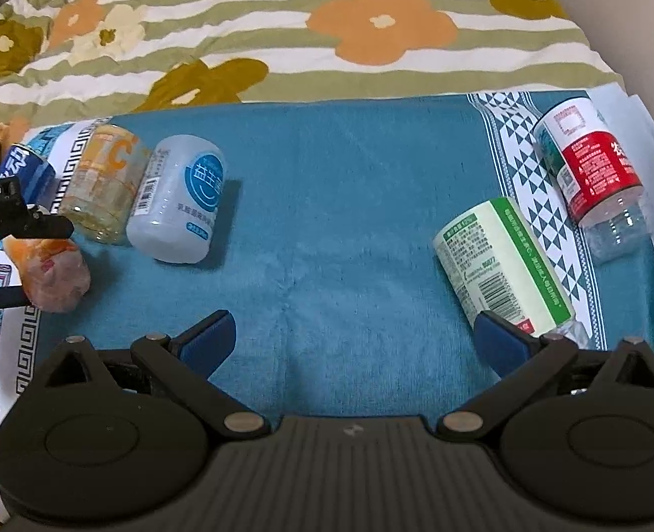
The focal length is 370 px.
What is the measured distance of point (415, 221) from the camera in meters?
0.26

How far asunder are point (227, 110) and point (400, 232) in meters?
0.20

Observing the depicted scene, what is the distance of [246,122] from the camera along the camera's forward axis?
30.4 centimetres

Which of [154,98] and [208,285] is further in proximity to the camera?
[154,98]

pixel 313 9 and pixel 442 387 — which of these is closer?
pixel 442 387

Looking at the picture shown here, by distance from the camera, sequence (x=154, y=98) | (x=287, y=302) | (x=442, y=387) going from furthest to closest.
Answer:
(x=154, y=98) > (x=287, y=302) > (x=442, y=387)

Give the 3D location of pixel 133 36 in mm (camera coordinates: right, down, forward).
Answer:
(-478, -530, 678)

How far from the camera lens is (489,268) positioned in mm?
187

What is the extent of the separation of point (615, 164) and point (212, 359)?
0.899 feet

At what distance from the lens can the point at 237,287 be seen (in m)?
0.25

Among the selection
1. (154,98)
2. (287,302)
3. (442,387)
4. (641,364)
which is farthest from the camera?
(154,98)

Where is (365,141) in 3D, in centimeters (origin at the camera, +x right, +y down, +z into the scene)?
(3.1, -10.0, 28.8)

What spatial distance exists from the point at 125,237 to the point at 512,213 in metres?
0.28

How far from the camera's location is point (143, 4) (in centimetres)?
70.9

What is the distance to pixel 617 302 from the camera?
22.3 cm

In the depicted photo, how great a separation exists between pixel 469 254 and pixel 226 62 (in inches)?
23.78

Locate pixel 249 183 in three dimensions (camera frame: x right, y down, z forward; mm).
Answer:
(-61, -63, 281)

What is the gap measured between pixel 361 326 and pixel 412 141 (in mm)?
155

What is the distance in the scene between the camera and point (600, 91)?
0.28 metres

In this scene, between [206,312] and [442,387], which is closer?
[442,387]

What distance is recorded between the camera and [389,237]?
0.843ft

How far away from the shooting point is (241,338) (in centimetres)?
24.1

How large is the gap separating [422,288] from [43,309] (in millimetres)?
280
